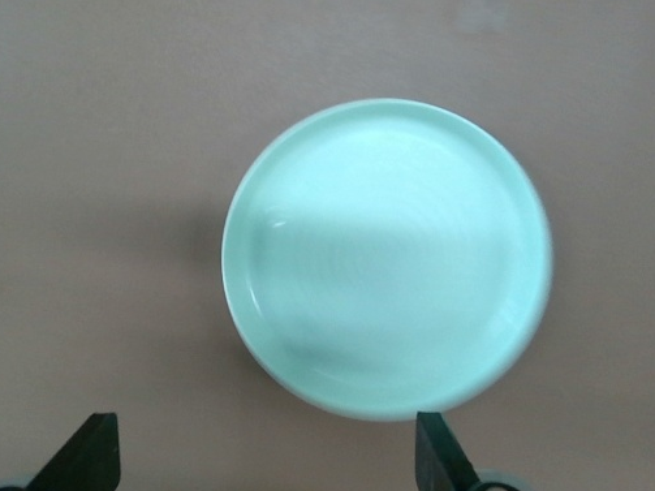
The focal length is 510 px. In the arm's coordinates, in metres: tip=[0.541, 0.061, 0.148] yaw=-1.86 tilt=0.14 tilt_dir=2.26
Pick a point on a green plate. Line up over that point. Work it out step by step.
Green plate: at (390, 257)
Going straight down, the gripper lands at: (300, 289)
Error right in the picture ~ 0.053 m
Error up in the picture ~ 0.020 m
Picture right, in the arm's axes = (cos(yaw), sin(yaw)) = (cos(-1.86), sin(-1.86)) = (-0.285, -0.958)
Picture up, in the arm's axes = (-sin(yaw), cos(yaw)) = (0.958, -0.285)
Move = error right * picture right + error up * picture up = 0.053 * (-0.285, -0.958) + 0.020 * (0.958, -0.285) = (0.004, -0.056) m
Goal = tip + move = (0.541, 0.061) + (0.004, -0.056) = (0.545, 0.005) m
Distance to move = sqrt(0.004**2 + (-0.056)**2) = 0.056 m
Lined up to begin with (within 0.02 m)? 0.056 >= 0.02, so no
